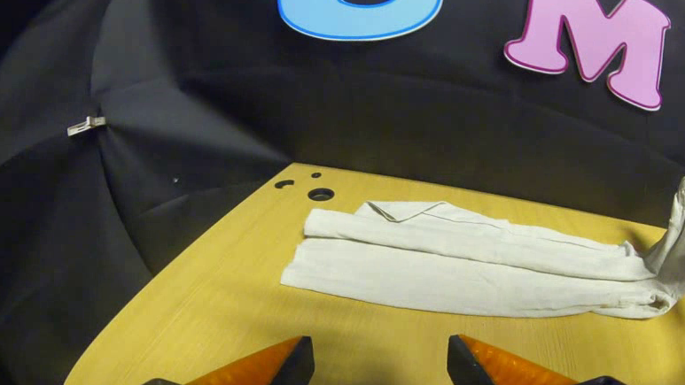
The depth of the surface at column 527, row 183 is twenty inches.
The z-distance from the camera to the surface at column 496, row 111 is seventeen inches.
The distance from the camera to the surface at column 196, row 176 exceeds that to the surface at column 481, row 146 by six inches.
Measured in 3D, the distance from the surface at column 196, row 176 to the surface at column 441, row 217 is twenty-three inches.
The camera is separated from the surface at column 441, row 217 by nineteen inches.
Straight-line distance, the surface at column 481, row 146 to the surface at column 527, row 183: six inches.
